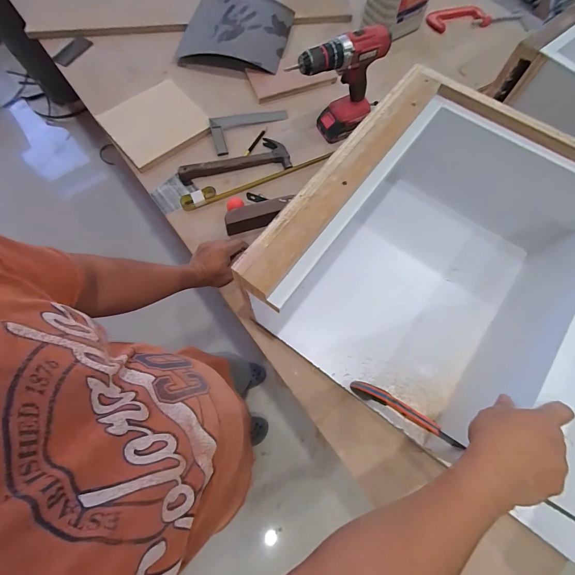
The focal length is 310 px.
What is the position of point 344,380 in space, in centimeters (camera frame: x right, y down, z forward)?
(10.5, 17.0, 57.3)

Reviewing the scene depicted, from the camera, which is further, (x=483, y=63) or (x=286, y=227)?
(x=483, y=63)

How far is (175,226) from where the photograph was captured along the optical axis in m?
0.71

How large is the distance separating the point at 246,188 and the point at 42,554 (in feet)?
2.22

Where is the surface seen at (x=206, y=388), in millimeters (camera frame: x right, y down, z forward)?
(-102, 128, 395)

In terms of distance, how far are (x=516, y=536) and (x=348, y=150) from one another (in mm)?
667

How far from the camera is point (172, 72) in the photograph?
2.969 feet

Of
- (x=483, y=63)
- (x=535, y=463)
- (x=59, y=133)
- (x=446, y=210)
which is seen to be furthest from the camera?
(x=59, y=133)

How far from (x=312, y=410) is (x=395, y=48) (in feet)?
3.34

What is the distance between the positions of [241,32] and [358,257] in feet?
2.50

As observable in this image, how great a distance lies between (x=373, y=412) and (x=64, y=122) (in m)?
2.46

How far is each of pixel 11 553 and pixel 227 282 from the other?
50.0 cm

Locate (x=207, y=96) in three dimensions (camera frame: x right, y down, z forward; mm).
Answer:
(-221, -526, 860)

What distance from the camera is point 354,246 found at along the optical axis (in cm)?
65.7

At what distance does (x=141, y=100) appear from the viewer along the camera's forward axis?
0.82 meters

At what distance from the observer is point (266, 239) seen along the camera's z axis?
0.42 m

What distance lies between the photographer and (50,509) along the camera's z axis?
19.2 centimetres

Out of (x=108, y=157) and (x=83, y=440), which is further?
(x=108, y=157)

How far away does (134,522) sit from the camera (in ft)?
0.74

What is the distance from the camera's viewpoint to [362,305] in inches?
24.77

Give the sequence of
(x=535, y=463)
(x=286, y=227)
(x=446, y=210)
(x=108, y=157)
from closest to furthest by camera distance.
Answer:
1. (x=535, y=463)
2. (x=286, y=227)
3. (x=446, y=210)
4. (x=108, y=157)

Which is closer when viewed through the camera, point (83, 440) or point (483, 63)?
point (83, 440)

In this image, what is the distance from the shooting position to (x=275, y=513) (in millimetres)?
1120
